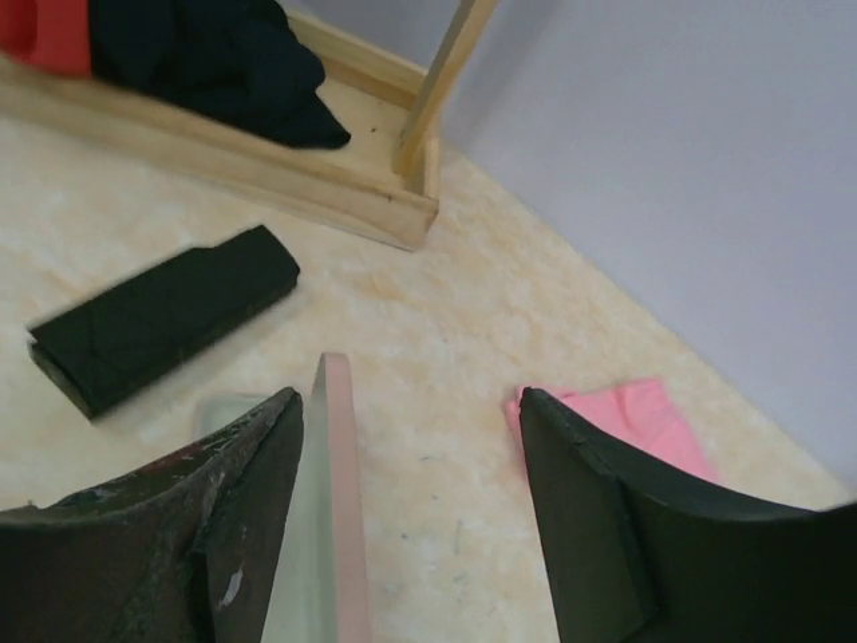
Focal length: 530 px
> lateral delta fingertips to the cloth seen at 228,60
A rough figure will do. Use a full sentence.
With respect to the gripper tips, the lateral displacement of the cloth seen at 228,60 is 0.16m to the left.
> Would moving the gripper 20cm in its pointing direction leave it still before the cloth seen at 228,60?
yes
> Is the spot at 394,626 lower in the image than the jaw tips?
Yes.
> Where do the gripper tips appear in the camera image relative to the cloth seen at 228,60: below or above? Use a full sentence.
The gripper tips appear below the cloth seen at 228,60 in the camera image.
